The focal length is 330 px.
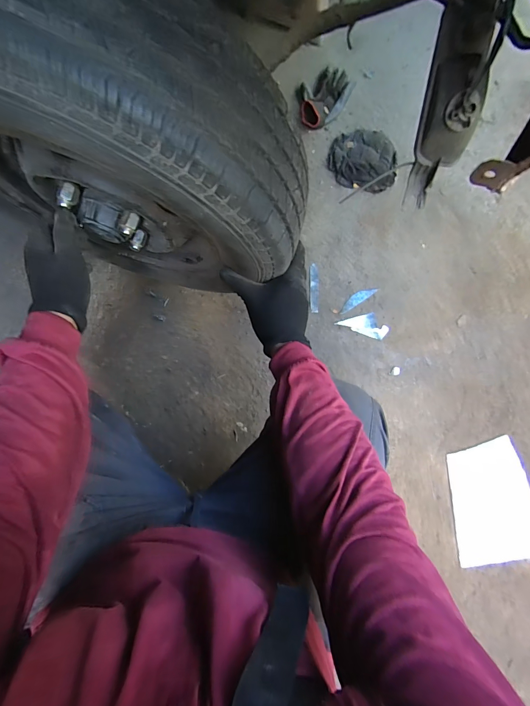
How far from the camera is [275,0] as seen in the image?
0.974 metres

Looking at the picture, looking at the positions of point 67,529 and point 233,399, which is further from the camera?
point 233,399

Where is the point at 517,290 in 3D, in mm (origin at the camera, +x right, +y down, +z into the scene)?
(623, -152, 829)

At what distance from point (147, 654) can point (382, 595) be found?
0.182 m

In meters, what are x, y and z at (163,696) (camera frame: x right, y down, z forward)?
(-0.065, 0.220, 0.201)

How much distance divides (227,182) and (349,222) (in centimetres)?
66.5

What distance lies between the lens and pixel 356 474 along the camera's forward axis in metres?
0.350

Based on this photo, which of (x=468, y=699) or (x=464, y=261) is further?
(x=464, y=261)

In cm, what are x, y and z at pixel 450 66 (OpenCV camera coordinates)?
(20.0, -31.0, 36.7)

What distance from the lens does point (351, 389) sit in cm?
48.5

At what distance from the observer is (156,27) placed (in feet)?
0.788

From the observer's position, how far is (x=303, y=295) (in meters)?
0.488

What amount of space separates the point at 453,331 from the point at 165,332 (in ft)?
2.426

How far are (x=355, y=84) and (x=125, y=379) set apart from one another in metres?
1.016

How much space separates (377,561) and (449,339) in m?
0.686

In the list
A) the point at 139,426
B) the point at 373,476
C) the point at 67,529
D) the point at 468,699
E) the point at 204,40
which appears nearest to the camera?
the point at 468,699

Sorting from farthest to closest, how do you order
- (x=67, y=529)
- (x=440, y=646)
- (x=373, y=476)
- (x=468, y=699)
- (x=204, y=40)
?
(x=67, y=529) > (x=373, y=476) > (x=204, y=40) > (x=440, y=646) > (x=468, y=699)

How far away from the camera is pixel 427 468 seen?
0.794 metres

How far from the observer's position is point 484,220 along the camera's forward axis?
2.794 ft

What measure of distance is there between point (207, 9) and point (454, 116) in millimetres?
265

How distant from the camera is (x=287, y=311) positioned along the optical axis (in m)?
0.474

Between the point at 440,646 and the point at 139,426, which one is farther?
the point at 139,426

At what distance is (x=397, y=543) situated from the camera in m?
0.300
